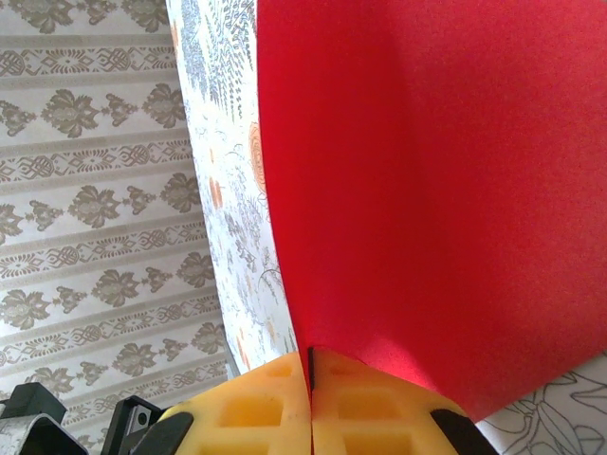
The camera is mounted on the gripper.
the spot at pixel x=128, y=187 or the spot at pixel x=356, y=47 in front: The spot at pixel x=356, y=47
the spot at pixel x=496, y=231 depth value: 2.8 in
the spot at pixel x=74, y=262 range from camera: 23.1 in
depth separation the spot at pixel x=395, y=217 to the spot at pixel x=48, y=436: 1.5 in
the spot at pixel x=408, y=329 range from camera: 3.8 in
